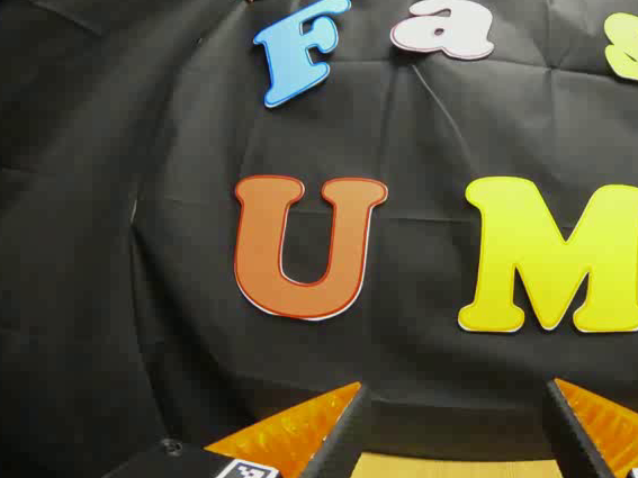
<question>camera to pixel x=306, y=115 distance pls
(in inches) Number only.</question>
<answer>25.6</answer>
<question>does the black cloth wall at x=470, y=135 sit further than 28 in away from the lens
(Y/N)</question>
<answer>N</answer>
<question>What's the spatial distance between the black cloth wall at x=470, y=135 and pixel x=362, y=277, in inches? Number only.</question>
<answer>12.8</answer>
